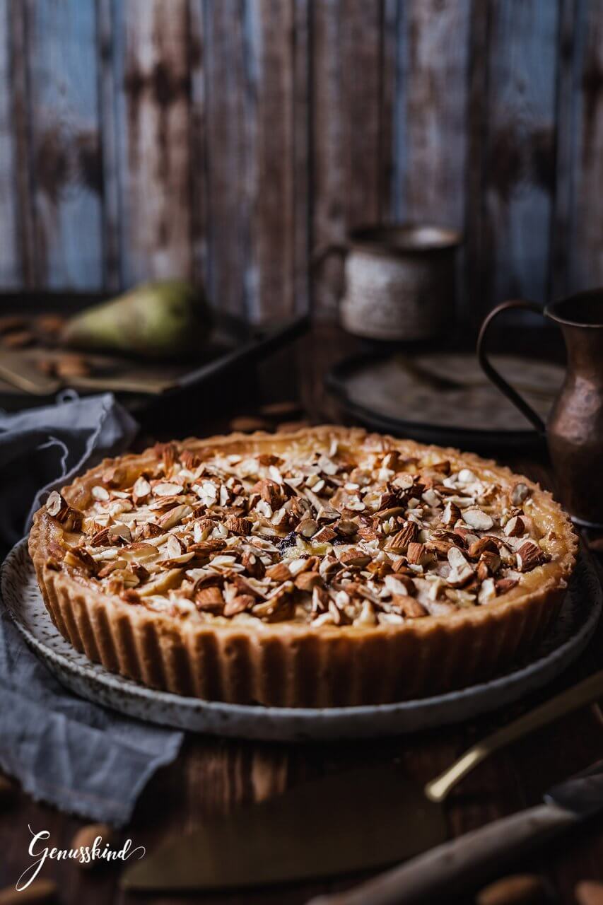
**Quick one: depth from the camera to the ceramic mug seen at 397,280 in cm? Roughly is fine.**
119 centimeters

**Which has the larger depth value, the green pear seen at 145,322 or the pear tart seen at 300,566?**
the green pear

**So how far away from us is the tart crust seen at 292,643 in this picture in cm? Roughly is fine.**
71 centimeters

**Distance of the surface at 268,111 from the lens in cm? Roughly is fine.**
137 centimeters

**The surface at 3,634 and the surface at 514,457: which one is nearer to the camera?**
the surface at 3,634

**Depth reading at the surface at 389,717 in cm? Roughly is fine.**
71 centimeters

